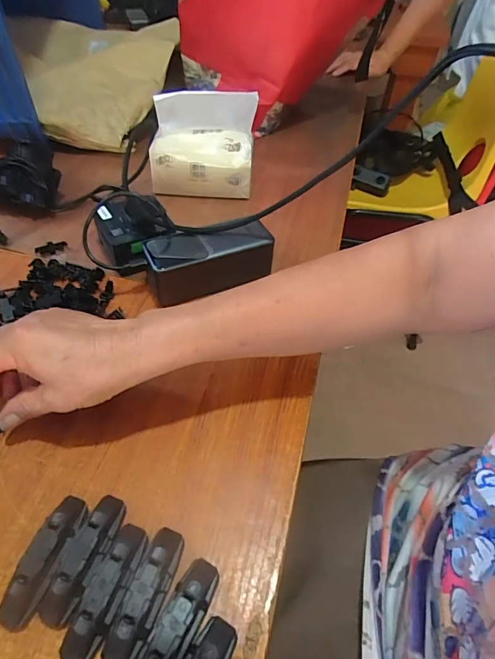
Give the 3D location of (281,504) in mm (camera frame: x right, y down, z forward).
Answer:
(23, 123, 301)

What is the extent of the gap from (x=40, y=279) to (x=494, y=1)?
4.417ft

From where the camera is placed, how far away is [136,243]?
16.38 inches

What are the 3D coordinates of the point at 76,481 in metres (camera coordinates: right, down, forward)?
(-0.127, 0.110, 0.304)

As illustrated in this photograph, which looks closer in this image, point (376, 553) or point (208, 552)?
point (208, 552)

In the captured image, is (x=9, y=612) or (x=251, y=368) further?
(x=251, y=368)

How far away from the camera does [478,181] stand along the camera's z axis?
834 mm

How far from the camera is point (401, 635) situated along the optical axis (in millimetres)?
325

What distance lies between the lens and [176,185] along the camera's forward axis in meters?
0.533

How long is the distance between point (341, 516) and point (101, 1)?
134.8cm

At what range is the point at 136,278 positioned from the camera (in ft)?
1.436

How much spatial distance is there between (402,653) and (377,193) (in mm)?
859

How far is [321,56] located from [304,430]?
24.38 inches

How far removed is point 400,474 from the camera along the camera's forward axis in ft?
1.396

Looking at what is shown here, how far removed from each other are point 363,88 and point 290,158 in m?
0.357

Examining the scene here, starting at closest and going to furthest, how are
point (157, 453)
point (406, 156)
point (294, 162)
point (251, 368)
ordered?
point (157, 453) < point (251, 368) < point (294, 162) < point (406, 156)

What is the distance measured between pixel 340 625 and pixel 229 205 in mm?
475

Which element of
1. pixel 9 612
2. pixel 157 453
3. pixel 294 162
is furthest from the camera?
pixel 294 162

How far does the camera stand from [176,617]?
24.2cm

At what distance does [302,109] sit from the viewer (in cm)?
74.0

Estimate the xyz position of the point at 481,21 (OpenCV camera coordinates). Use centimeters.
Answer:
(64.4, -85.9, 109.5)

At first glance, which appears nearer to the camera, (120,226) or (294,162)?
(120,226)

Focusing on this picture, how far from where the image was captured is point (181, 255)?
1.276 feet
